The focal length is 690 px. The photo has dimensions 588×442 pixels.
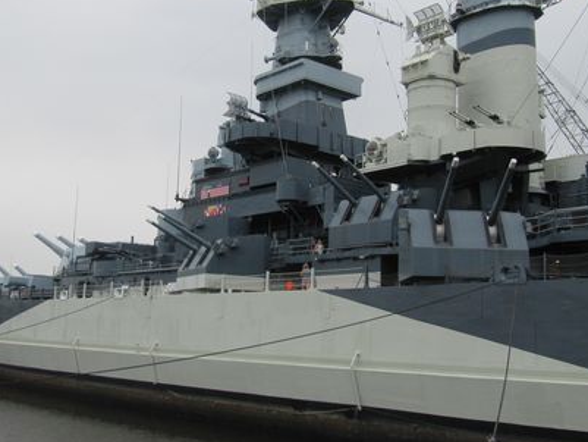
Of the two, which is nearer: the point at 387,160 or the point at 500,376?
the point at 500,376

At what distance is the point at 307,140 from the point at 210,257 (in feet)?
18.2

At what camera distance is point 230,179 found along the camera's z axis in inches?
905

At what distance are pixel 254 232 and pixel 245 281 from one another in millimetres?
4350

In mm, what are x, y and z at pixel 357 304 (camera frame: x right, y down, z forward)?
(1271, 1693, 14084)

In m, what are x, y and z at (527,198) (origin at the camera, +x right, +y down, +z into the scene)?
(5.68, -0.55, 17.10)

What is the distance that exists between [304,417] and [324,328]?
2.03m

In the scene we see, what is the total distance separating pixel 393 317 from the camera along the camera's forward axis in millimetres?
13420

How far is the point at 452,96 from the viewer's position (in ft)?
55.9

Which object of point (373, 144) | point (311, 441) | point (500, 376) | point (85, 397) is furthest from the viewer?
point (85, 397)

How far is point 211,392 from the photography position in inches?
677

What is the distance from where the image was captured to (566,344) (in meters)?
11.3

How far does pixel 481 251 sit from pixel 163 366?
9.34 m

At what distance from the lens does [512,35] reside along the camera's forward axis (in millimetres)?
17402

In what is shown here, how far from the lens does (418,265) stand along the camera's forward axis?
44.5 feet

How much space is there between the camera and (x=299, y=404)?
15121mm

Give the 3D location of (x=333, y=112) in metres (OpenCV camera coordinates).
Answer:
(1.37, -3.80, 23.95)

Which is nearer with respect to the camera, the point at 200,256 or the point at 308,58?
the point at 200,256

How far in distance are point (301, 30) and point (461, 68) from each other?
884 cm

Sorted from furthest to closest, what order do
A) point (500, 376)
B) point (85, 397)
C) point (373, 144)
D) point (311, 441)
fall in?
1. point (85, 397)
2. point (373, 144)
3. point (311, 441)
4. point (500, 376)

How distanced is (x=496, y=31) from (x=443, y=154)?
154 inches

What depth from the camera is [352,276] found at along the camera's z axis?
1574cm

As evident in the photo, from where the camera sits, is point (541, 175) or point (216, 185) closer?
point (541, 175)
